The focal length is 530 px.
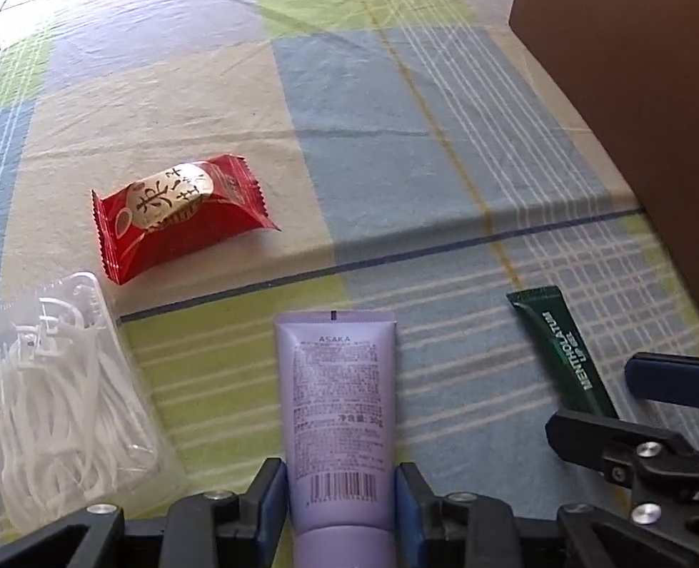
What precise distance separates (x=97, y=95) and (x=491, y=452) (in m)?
0.28

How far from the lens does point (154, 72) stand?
28.5cm

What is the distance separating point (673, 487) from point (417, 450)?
0.09 metres

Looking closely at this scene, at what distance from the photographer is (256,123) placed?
260 mm

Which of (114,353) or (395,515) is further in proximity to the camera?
(114,353)

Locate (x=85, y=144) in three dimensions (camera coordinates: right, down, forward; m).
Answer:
(-0.137, -0.076, 0.249)

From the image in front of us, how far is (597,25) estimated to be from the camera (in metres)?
0.25

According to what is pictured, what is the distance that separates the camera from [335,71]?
11.41 inches

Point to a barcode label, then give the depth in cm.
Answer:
[342,486], 13.4 cm

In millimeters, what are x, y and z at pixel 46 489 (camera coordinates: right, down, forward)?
(-93, 60, 134)

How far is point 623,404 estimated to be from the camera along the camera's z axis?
0.620 ft

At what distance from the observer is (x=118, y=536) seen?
0.272ft

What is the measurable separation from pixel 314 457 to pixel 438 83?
23.1 cm

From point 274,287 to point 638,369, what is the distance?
0.15 m

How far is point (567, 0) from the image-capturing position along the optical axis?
0.27 m

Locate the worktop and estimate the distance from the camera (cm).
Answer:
(425, 104), 27.7 cm

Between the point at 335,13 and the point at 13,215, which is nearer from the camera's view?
the point at 13,215

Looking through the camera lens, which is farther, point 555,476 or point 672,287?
point 672,287

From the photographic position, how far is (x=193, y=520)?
0.09 m
